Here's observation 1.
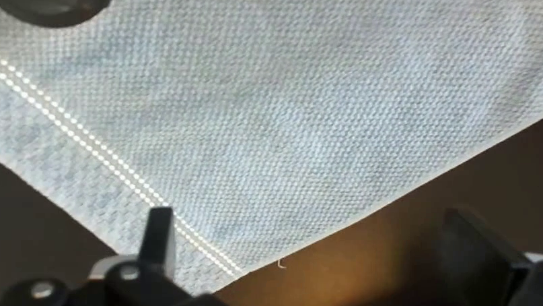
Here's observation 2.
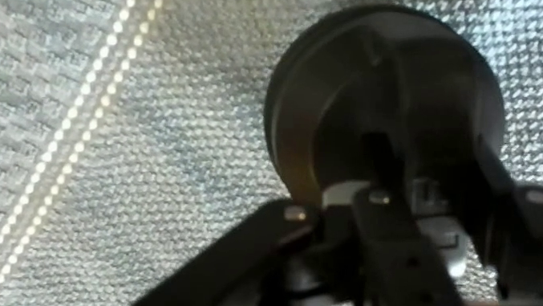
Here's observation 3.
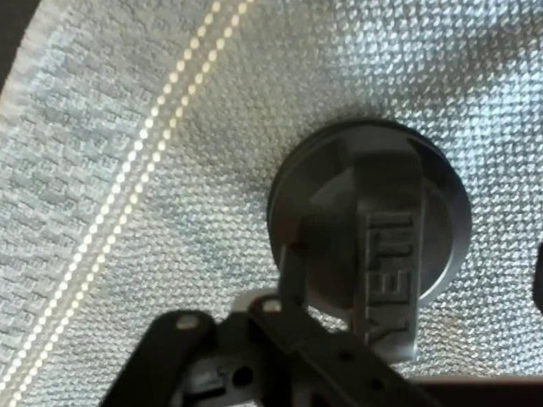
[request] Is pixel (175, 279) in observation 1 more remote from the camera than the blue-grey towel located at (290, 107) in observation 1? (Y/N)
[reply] Y
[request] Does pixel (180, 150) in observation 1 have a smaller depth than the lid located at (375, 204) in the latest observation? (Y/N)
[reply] N
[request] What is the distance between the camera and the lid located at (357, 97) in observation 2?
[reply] Roughly 0.162 m
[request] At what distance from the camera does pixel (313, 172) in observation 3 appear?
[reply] Roughly 0.169 m
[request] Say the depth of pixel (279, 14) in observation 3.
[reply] Roughly 0.205 m
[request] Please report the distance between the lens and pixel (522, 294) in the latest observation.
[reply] Roughly 0.233 m
